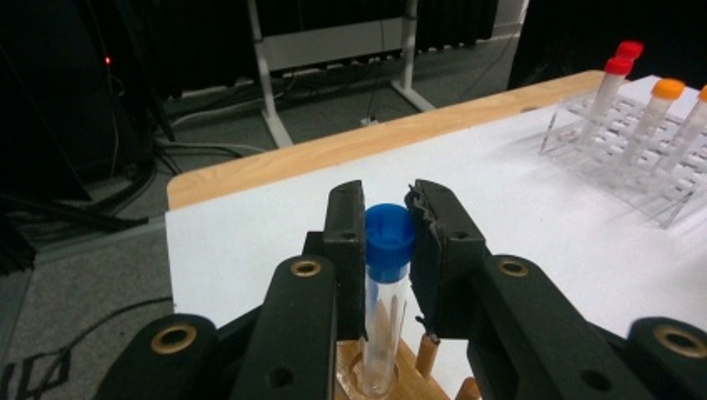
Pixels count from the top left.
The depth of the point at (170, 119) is 181.8 centimetres.
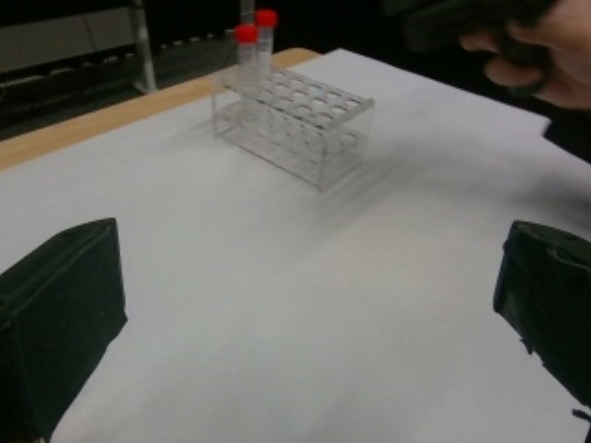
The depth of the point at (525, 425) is 24.4 centimetres.
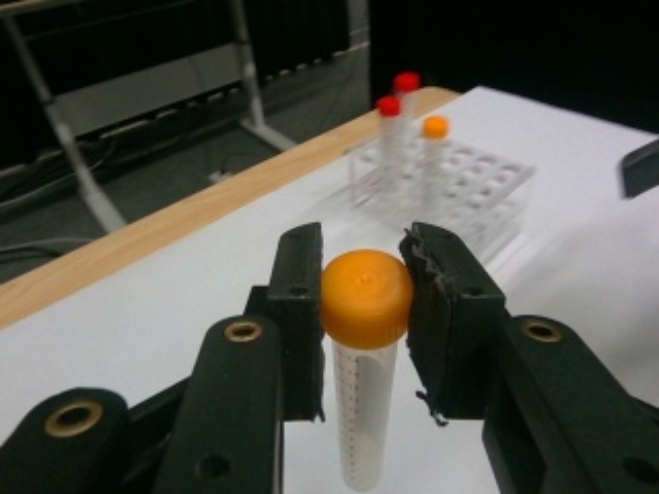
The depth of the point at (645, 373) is 31.6 centimetres.
